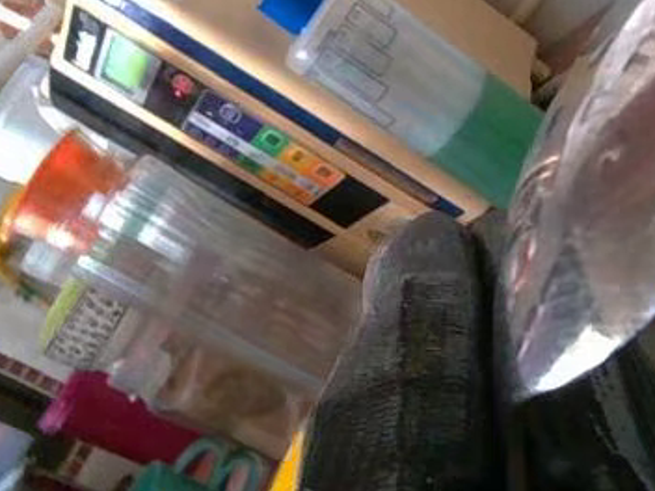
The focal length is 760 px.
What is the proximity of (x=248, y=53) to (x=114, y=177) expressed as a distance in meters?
0.115

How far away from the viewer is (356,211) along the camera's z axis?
0.488 meters

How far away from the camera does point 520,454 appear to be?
0.065 m

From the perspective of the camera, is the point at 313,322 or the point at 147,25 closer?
the point at 147,25

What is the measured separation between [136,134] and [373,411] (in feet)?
1.631

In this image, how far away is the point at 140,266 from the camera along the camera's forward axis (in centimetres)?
45.8

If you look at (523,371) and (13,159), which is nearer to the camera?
(523,371)

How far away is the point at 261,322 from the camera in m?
0.472

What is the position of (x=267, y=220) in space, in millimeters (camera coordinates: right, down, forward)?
(-43, -19, 548)

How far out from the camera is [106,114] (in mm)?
530

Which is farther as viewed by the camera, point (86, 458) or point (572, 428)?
point (86, 458)

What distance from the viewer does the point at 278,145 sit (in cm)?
46.0

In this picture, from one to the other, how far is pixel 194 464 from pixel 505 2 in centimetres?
38.0

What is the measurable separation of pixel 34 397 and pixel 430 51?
752 millimetres

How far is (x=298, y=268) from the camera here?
0.466 m

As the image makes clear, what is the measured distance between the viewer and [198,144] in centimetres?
50.1

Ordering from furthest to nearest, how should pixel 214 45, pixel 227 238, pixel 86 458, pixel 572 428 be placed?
pixel 86 458
pixel 227 238
pixel 214 45
pixel 572 428

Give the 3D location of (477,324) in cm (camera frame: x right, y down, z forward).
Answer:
(1.4, 0.7, 6.9)

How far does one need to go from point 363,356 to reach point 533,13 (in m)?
0.484

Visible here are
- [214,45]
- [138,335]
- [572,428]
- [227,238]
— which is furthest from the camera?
[138,335]

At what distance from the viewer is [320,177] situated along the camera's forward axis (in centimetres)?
47.0

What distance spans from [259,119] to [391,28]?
116mm

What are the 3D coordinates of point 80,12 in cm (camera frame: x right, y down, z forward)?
(-13.8, -13.1, 42.6)
